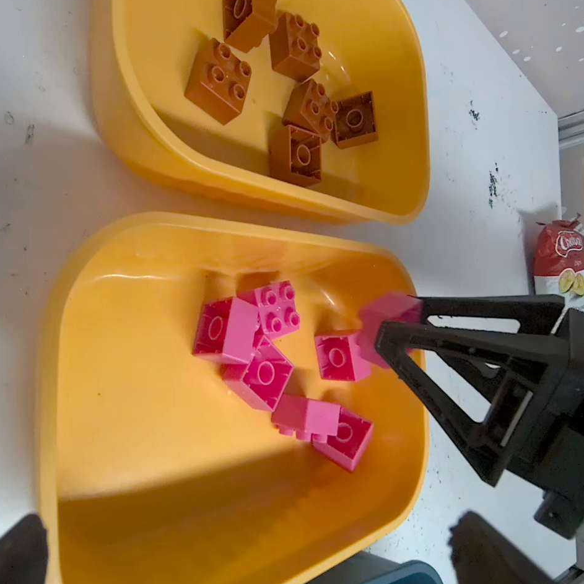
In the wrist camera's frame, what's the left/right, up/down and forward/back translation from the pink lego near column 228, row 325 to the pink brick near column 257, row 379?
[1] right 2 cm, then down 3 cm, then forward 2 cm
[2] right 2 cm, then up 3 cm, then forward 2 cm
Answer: 1
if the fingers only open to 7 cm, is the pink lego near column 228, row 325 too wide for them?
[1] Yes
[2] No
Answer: 2
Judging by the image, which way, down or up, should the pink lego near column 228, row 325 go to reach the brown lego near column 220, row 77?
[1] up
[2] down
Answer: 1
